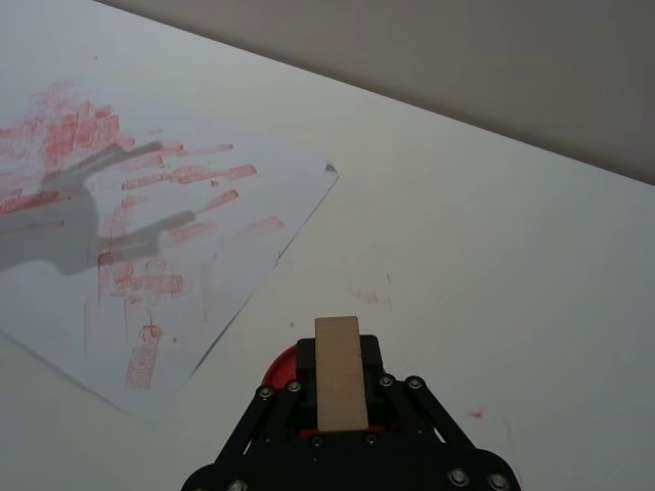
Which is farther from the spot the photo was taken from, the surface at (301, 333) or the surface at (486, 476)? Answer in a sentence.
Of the surface at (301, 333) and the surface at (486, 476), the one with the larger depth is the surface at (301, 333).
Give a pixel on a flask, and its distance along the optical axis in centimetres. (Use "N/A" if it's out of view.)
N/A
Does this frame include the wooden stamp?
yes
